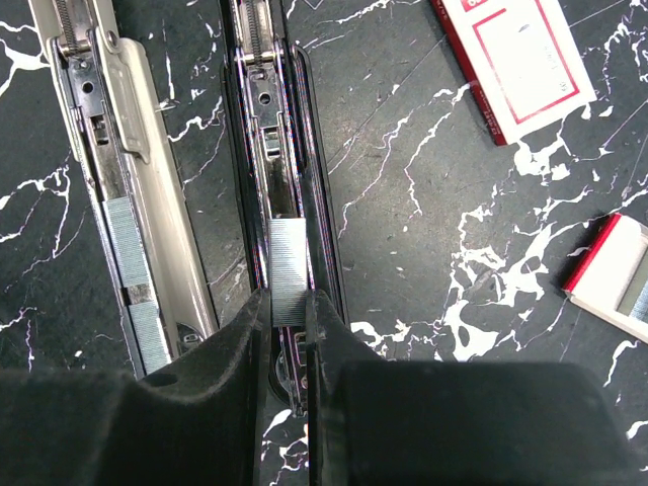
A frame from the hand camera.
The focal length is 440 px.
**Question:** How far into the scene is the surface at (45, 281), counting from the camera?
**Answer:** 19.5 cm.

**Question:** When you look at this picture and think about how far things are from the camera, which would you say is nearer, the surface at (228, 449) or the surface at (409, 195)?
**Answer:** The surface at (228, 449).

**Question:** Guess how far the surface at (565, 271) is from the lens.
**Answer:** 19.6 cm.

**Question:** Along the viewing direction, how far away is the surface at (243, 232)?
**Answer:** 18.7 cm.

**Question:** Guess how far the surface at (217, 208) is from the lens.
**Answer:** 19.1 cm.

